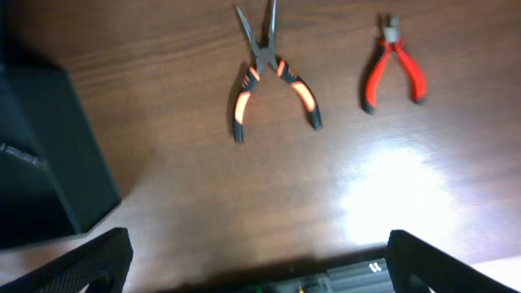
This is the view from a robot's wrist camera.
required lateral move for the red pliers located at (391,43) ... Right
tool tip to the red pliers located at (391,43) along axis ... 25.1 cm
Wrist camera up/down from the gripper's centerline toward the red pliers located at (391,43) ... Up
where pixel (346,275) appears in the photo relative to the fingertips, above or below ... Below
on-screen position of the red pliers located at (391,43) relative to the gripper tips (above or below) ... Above
